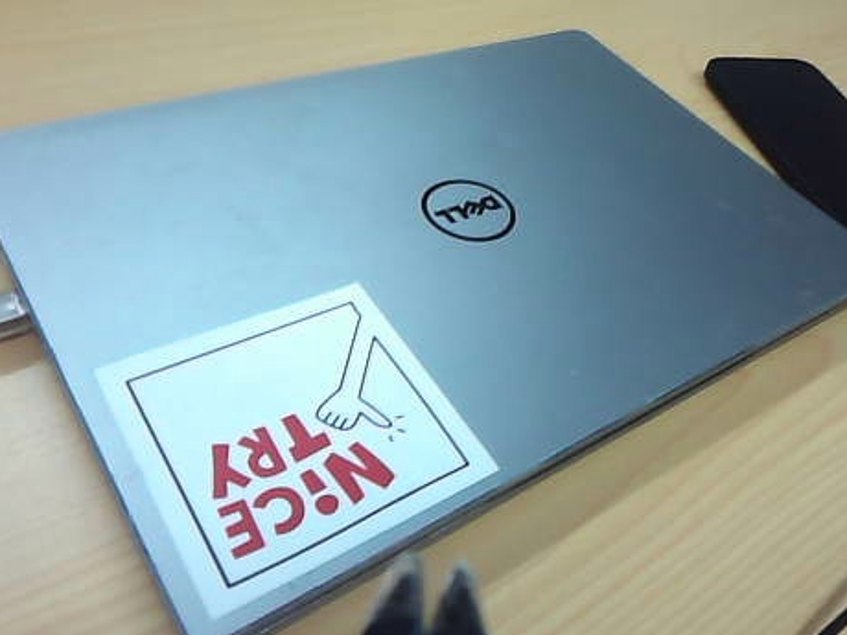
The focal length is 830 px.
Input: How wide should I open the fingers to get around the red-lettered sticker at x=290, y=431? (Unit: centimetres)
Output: 9.0 centimetres, roughly.
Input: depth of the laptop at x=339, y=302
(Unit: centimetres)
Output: Roughly 29.7 centimetres from the viewpoint.
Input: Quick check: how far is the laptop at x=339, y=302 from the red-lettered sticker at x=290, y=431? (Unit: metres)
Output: Around 0.057 metres.
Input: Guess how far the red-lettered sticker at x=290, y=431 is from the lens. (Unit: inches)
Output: Roughly 10.0 inches.
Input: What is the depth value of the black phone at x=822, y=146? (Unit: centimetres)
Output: The depth is 47.1 centimetres.
